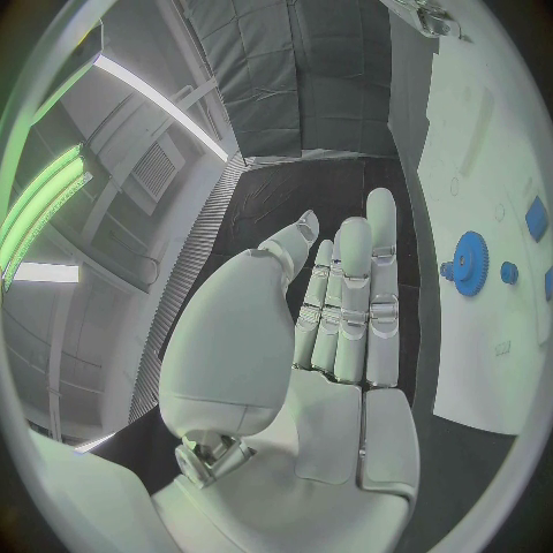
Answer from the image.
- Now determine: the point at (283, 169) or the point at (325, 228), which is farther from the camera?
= point at (283, 169)
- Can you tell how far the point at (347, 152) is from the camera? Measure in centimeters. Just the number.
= 104.8
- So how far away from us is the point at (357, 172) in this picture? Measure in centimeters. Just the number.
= 93.7
